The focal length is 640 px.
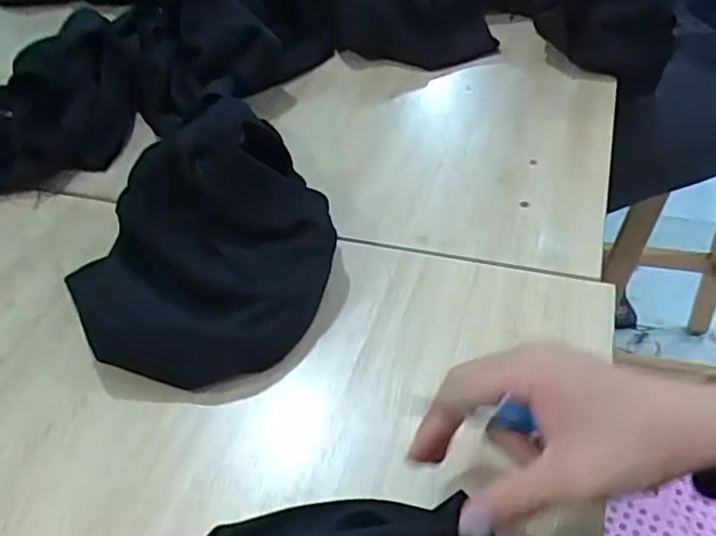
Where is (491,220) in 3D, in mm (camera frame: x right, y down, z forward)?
(121, -43, 583)

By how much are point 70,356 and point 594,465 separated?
1.288 feet

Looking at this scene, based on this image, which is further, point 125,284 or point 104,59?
point 104,59

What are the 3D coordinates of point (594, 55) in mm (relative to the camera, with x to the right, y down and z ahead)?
(285, -257, 778)

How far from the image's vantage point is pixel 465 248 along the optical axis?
1.827 ft

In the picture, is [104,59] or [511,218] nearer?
[511,218]

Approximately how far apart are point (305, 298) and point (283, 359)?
0.161 feet

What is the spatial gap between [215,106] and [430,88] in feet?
0.83

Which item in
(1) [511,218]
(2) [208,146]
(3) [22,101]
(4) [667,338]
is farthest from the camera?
(4) [667,338]

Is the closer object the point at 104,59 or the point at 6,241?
the point at 6,241

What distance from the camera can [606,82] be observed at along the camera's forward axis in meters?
0.72

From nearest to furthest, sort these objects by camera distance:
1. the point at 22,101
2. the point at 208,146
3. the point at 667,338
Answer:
the point at 208,146, the point at 22,101, the point at 667,338

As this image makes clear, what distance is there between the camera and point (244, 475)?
425 mm

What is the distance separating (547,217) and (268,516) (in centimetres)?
35.6

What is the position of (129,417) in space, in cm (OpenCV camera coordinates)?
(-16.4, 10.7, 46.2)

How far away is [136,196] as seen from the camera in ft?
1.80

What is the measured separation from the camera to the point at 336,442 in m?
0.44

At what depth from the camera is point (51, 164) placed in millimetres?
701

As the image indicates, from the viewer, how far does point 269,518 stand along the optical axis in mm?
389

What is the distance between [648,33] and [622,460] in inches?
24.91

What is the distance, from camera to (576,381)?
0.34 m

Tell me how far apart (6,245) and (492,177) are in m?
0.47

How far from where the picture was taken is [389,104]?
0.73 meters
